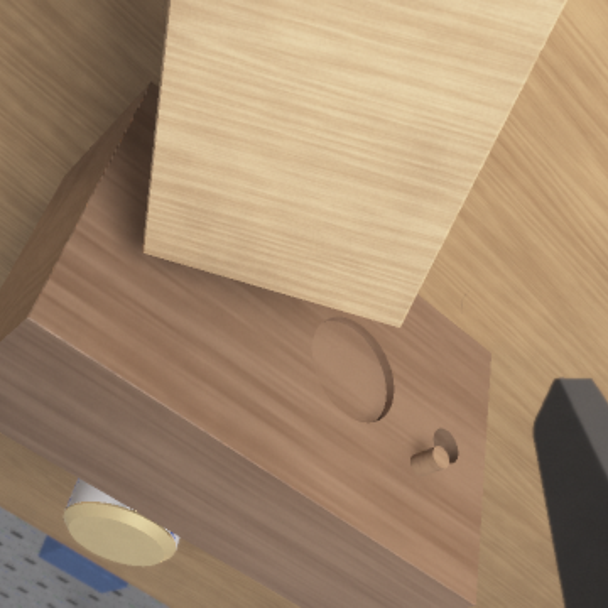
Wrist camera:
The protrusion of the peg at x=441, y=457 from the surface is 12 mm.
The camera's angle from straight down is 49°.
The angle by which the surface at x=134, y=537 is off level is 1°.
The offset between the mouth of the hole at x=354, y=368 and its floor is 5 mm.
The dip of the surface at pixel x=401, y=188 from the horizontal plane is 0°.
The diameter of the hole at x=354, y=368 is 47 mm.
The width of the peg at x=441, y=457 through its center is 10 mm.
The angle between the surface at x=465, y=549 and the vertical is 0°.
